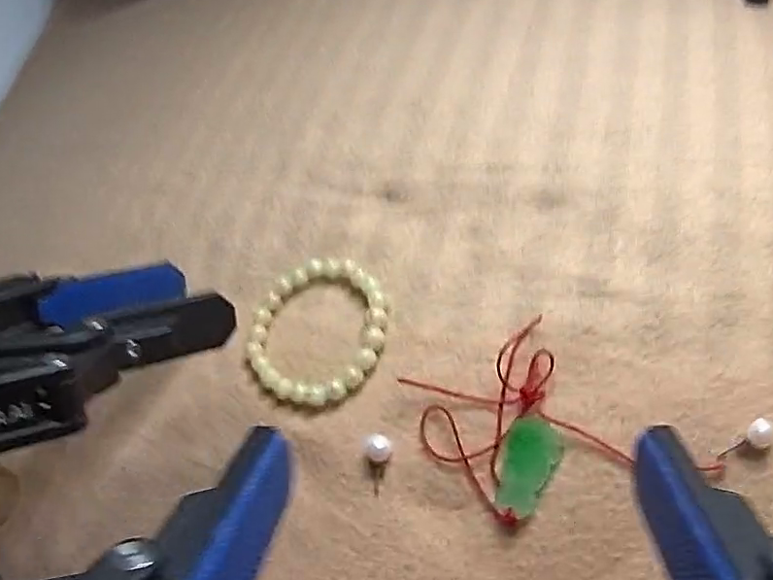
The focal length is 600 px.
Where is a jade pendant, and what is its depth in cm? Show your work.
Pixel: (531, 454)
Endpoints: (502, 511), (546, 421)
Span in the image = √((546 − 502)² + (511 − 421)²) = 100 px
True span ≈ 3.0 cm
Distance = focal length × true span ÷ span in the image = 600 × 3.0 ÷ 100 = 18.0 cm
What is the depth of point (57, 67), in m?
0.429
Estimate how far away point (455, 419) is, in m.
0.186
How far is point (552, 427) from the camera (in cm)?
17.4
